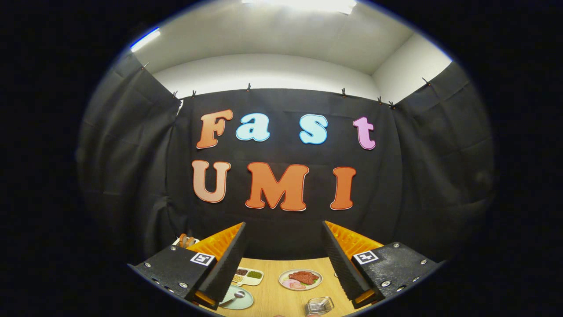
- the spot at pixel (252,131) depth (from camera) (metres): 0.83
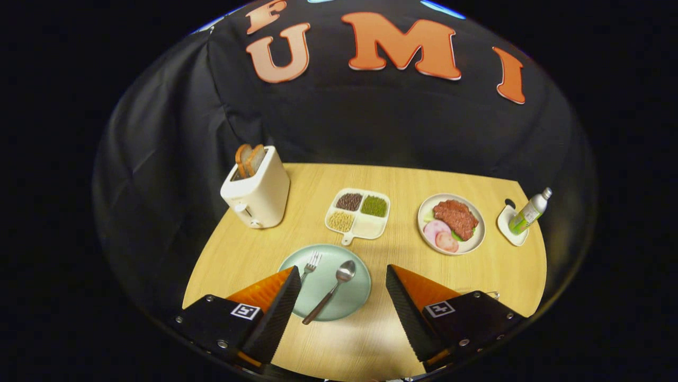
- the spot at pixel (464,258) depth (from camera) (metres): 0.32
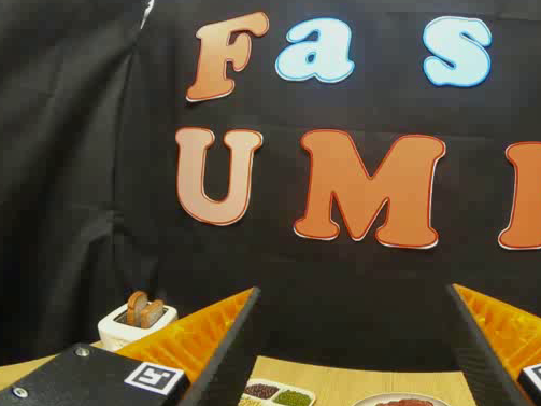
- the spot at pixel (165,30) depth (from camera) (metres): 1.02
